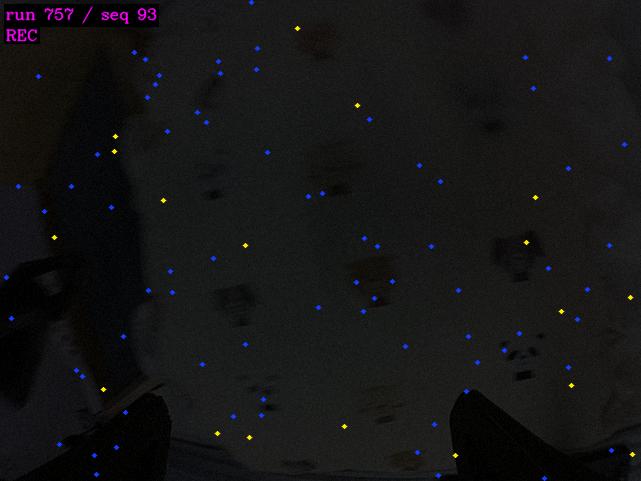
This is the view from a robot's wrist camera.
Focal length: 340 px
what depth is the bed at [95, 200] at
About 45.4 cm.

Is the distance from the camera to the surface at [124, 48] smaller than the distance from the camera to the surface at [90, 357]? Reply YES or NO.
YES.

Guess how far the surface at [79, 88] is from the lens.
About 45.9 cm.

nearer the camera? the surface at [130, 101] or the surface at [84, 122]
The surface at [130, 101].

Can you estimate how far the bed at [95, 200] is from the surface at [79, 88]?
About 21.2 cm.

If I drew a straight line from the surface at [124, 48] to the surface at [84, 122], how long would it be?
About 16.8 cm.

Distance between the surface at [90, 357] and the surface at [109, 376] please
About 4.6 cm.

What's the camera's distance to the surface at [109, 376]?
About 46.1 cm.

